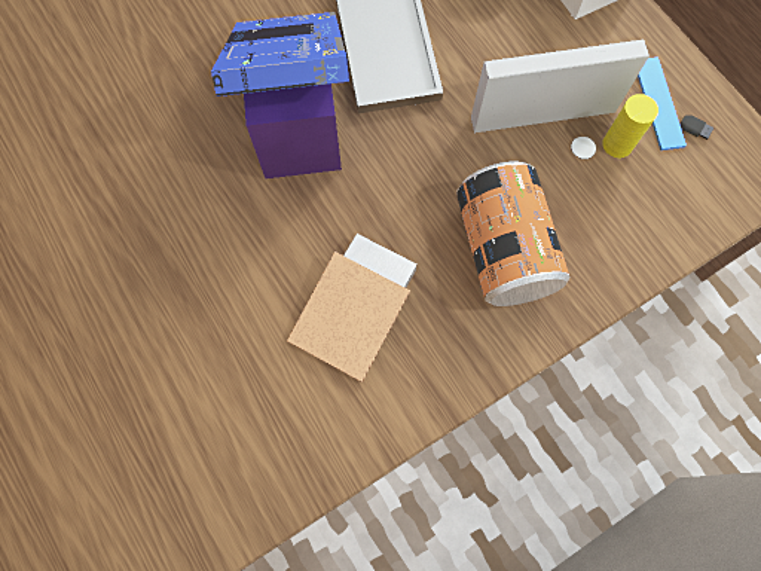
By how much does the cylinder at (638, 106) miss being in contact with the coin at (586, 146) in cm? 0.8
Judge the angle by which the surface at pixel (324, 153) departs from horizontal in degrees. 90
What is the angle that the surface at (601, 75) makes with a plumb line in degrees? 0
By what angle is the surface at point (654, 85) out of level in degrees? 0
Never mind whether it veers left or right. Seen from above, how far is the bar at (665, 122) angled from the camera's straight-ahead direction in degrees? 8
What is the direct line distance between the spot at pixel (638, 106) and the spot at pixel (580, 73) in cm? 6.1
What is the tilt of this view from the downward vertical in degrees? 18
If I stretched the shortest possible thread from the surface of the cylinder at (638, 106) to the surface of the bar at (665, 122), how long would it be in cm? 2.5
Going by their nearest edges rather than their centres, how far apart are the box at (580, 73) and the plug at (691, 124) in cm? 6.3
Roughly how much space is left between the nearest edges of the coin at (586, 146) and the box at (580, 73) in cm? 2.2
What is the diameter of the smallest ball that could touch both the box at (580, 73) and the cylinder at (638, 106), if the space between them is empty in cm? 2.0
